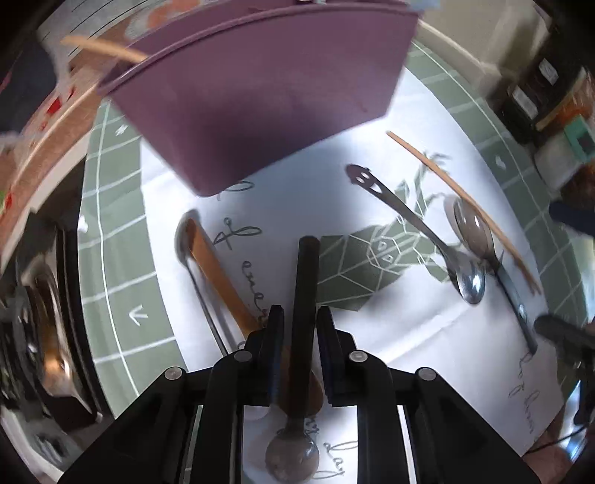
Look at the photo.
Q1. Find the depth of the spot at pixel (x=321, y=312).
A1. Estimated at 11.3 centimetres.

Q2. i need the depth for the spot at pixel (x=315, y=119)
A2. Around 13.1 centimetres.

Q3. Please tell me the depth of the spot at pixel (x=350, y=444) as seen from the camera.
A3. It's about 10.8 centimetres away.

Q4. Give the 3D distance separating the spot at pixel (x=315, y=119) and the spot at pixel (x=260, y=410).
A4. roughly 18.6 centimetres

